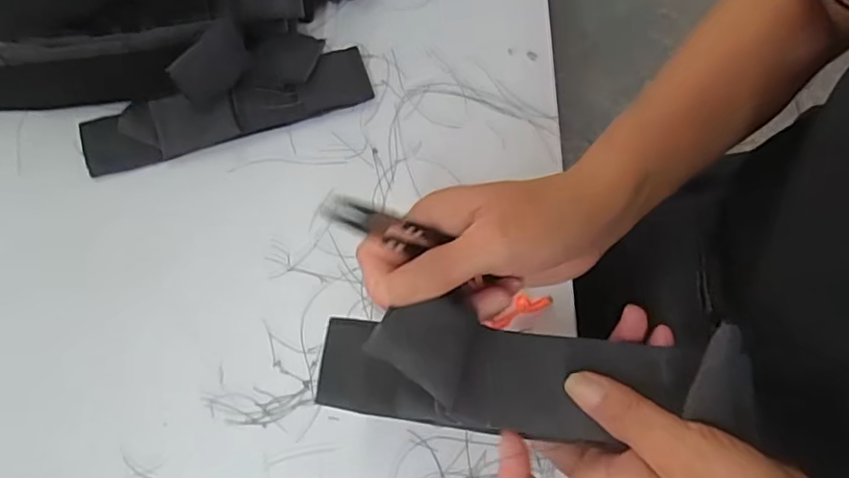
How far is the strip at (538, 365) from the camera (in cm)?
24.9
